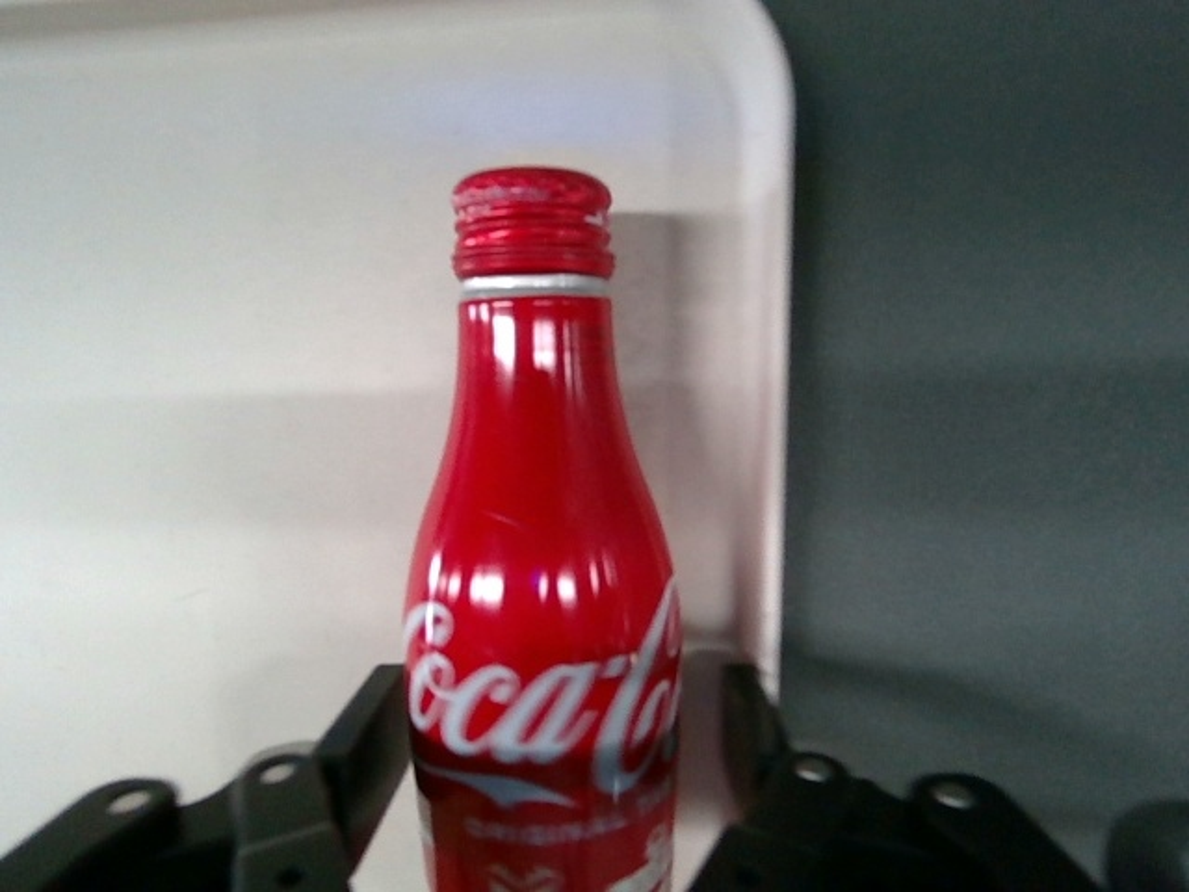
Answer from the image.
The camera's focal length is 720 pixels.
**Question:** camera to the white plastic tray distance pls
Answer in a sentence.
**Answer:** That's 181 mm.

